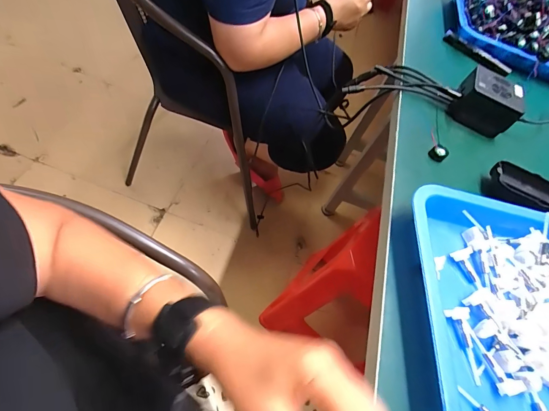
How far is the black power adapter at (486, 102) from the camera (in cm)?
46.1
